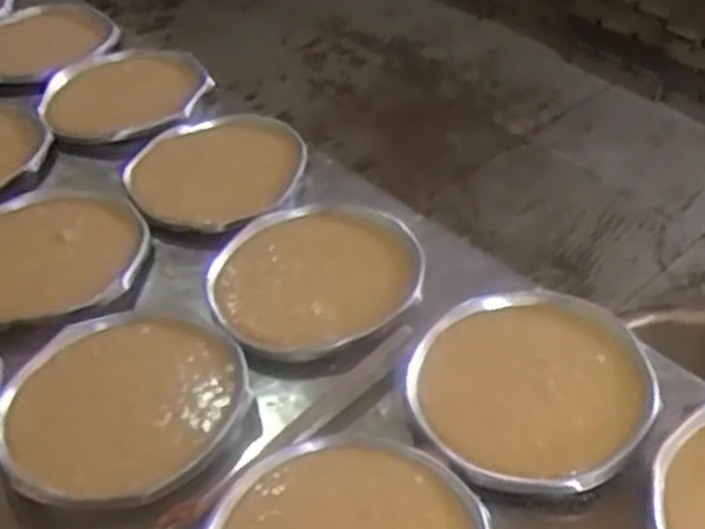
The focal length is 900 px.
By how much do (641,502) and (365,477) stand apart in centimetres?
20.7

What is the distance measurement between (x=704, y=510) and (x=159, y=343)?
47.4 centimetres

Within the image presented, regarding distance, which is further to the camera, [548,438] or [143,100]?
[143,100]

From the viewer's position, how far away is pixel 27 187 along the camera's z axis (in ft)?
3.425

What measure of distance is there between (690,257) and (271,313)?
1.531 metres

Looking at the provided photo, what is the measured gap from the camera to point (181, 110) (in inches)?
43.41

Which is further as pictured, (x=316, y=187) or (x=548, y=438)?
(x=316, y=187)

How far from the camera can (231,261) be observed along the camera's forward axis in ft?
2.915

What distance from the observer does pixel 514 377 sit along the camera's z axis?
73.7 centimetres

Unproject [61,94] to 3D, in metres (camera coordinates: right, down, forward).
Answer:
(-0.366, -0.216, 1.179)

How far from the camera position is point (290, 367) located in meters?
0.800

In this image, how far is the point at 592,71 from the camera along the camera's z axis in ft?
8.833

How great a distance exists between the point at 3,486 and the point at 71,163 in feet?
1.499

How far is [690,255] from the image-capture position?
6.903 feet

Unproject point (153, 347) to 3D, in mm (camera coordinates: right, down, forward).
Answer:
(-173, 72, 818)

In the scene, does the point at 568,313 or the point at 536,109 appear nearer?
the point at 568,313

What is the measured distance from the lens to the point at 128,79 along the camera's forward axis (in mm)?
1202

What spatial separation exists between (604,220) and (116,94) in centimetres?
142.5

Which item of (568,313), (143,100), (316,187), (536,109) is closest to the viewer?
(568,313)

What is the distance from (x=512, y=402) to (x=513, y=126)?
1995 mm

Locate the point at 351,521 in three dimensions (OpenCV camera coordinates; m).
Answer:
(0.000, 0.183, 0.652)

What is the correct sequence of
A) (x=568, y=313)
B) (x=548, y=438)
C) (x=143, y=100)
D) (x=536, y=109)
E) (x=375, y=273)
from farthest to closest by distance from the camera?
(x=536, y=109) → (x=143, y=100) → (x=375, y=273) → (x=568, y=313) → (x=548, y=438)

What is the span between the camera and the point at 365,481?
0.676 m
